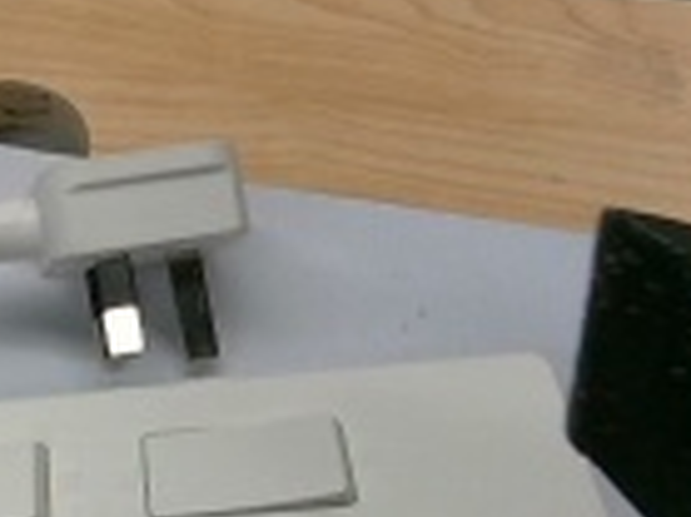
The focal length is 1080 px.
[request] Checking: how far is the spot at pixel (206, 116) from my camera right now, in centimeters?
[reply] 27.0cm
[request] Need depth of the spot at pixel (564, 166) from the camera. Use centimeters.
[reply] 26.8cm
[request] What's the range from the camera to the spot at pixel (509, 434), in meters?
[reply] 0.172m
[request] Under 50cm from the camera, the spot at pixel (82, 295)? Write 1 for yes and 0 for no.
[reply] 1
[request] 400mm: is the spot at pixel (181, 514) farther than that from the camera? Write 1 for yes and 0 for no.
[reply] 0
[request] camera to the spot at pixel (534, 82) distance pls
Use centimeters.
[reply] 28.4cm
